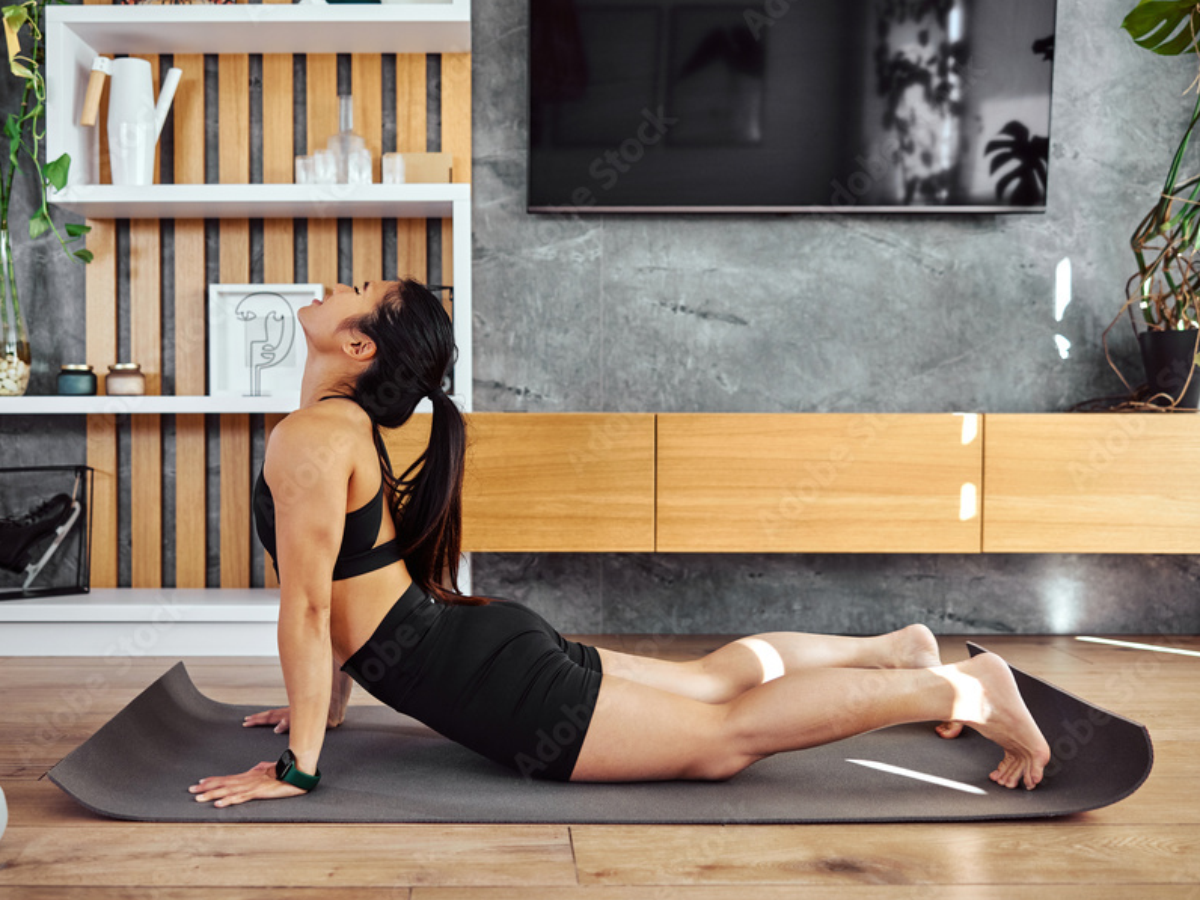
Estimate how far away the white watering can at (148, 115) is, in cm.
269.3
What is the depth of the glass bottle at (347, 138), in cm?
269.1
